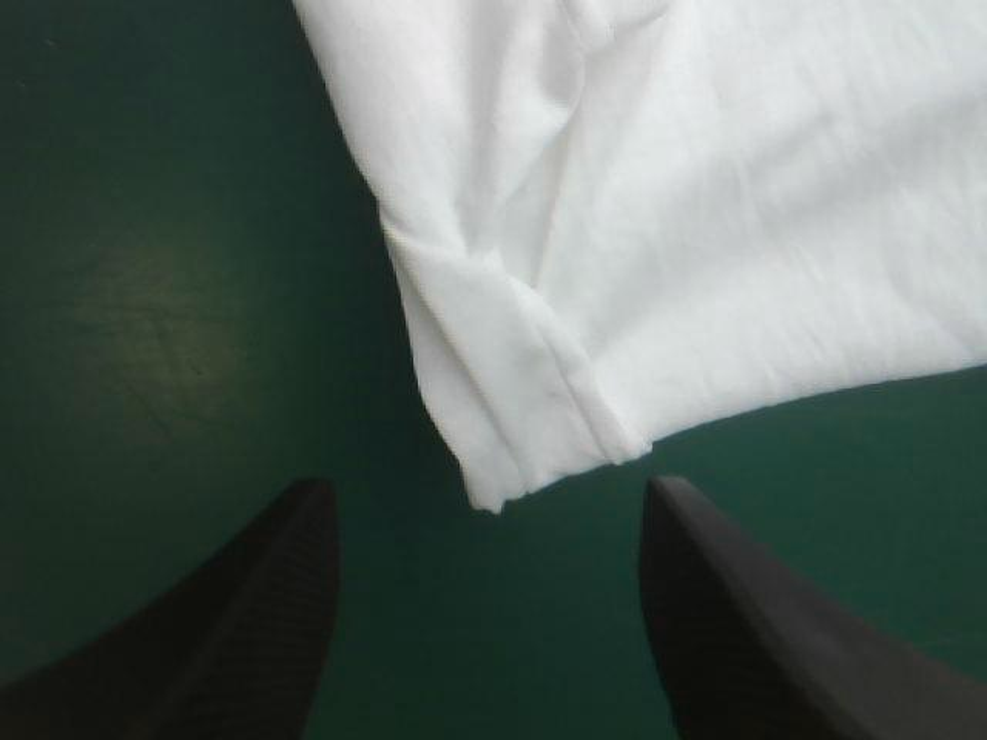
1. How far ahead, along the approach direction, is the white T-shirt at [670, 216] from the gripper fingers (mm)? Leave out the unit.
96
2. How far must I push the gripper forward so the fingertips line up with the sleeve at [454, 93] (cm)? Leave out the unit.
8.5
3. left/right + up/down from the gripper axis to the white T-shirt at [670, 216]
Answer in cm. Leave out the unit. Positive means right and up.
[4.7, 2.9]
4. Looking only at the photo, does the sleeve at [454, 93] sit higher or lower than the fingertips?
higher
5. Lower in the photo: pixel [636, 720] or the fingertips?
pixel [636, 720]
